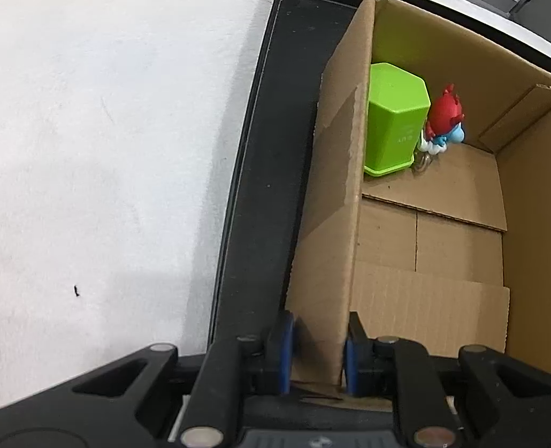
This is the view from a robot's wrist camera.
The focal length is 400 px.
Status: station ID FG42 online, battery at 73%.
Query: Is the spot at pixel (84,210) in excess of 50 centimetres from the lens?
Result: no
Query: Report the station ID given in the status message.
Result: The station ID is FG42.
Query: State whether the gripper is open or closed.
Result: The gripper is open slightly, with its fingers on either side of the cardboard box's wall.
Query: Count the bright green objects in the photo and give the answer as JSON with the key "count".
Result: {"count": 1}
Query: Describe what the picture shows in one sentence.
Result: A gripper is positioned at the wall of an open cardboard box that holds a bright green block-like object and a small red, blue and white figure.
